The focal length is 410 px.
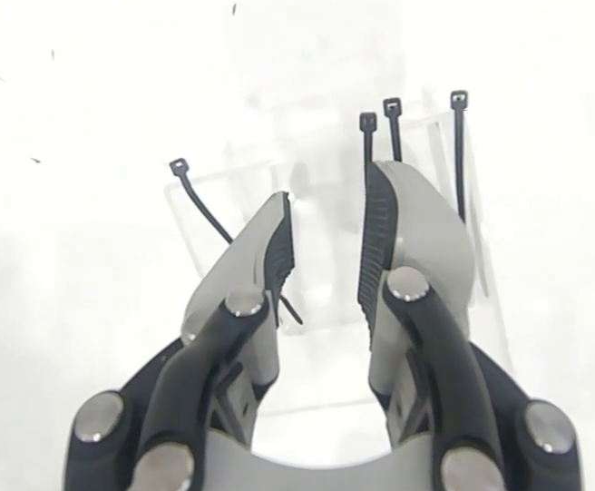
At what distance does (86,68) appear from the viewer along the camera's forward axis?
156 mm

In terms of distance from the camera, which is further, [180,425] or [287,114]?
[287,114]

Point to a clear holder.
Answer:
(323, 361)

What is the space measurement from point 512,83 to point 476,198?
0.143 feet

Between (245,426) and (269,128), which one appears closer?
(245,426)

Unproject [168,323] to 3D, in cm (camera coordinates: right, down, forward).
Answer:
(-6.1, 3.5, 20.3)

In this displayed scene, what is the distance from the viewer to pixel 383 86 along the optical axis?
139 millimetres

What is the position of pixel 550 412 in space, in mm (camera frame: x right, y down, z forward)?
(43, 27, 70)

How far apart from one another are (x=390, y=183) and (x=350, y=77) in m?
0.055

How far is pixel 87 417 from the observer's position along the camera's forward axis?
0.075m

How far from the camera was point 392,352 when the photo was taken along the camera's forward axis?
0.280ft

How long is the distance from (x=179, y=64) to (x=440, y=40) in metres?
0.097

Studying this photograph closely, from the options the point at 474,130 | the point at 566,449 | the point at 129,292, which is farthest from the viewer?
the point at 129,292

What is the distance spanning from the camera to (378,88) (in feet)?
0.459

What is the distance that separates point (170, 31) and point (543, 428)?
0.526ft

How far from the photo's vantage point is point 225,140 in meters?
0.159

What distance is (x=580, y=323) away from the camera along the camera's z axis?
164mm

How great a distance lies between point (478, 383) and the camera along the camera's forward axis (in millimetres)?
71
